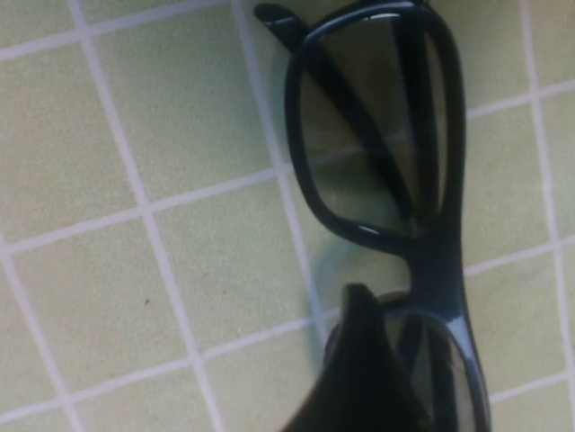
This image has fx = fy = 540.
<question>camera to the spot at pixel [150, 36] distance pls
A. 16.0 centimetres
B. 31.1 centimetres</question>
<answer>A</answer>
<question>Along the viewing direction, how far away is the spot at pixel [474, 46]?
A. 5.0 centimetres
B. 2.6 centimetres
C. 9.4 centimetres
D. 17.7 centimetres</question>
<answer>D</answer>
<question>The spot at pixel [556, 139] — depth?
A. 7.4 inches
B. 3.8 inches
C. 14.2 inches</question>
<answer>A</answer>
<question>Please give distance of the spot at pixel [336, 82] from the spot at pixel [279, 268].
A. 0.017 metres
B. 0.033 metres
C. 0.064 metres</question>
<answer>C</answer>
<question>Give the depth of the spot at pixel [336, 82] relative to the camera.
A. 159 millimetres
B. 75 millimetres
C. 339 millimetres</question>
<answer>A</answer>
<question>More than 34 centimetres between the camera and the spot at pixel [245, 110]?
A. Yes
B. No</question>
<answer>B</answer>
